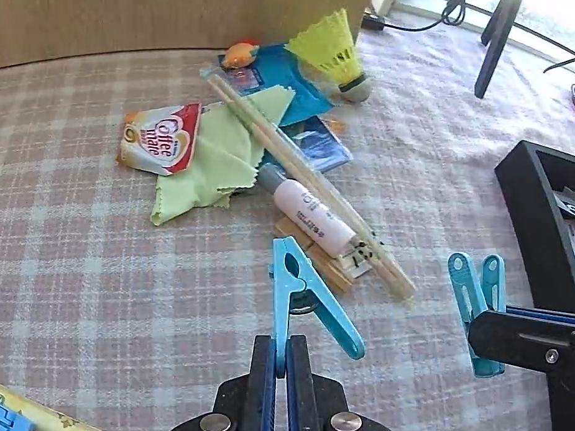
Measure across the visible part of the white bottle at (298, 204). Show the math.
Physical size ≈ 7.3 cm
Edge pixels: (259, 169), (347, 248)
Apparent size = √((347 - 259)² + (248 - 169)²) = 118 px
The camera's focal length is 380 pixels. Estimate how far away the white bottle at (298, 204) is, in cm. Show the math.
Depth = focal length × physical size / apparent size = 380 × 7.3 / 118 = 23.5 cm
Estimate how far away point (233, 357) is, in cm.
20.7
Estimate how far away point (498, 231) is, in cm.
28.3
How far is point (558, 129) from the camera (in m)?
0.39
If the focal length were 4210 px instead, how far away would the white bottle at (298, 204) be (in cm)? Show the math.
Depth = focal length × physical size / apparent size = 4210 × 7.3 / 118 = 260.4 cm
